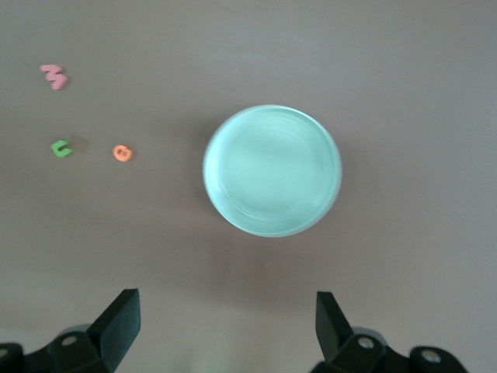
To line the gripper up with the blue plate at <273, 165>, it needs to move 5 centimetres right.
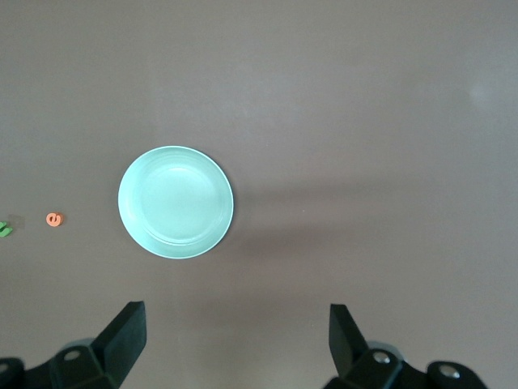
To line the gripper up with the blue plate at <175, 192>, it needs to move 14 centimetres left.
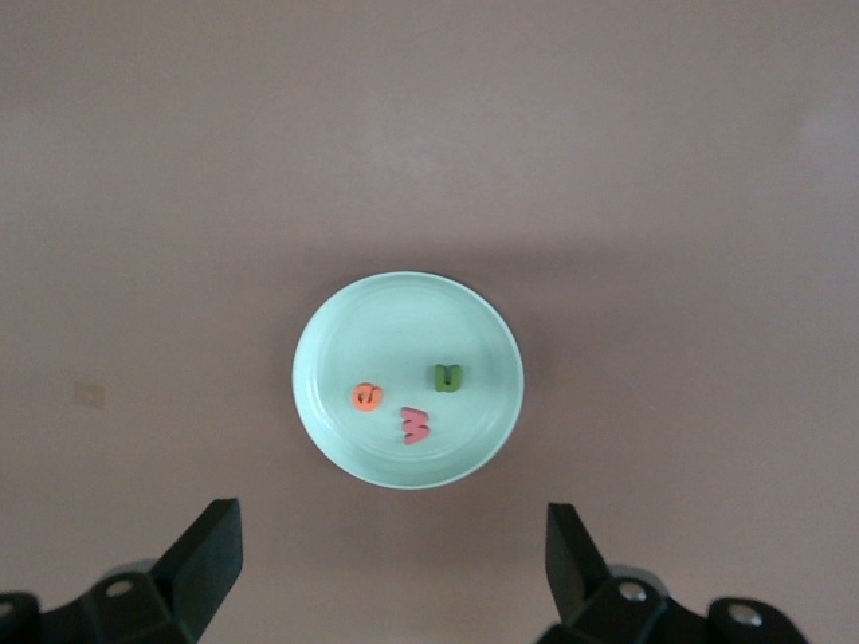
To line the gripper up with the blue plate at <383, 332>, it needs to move 3 centimetres left.
